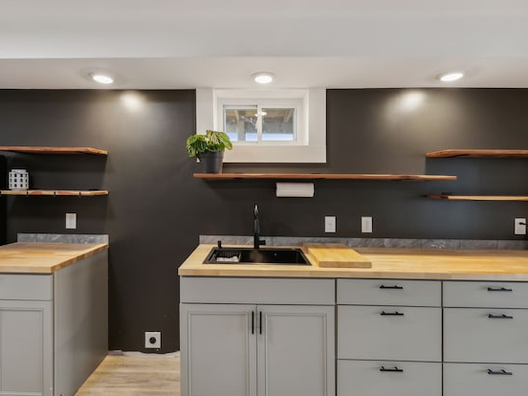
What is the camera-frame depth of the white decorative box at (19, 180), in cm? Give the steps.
Opposite edges: (18, 169), (18, 190)
Physical size across the line of sight ~ 15.0 cm
Apparent size = 190 - 169 = 21 px
Focal length ~ 310 px
Depth = focal length * physical size / apparent size = 310 * 15.0 / 21 = 221.4 cm
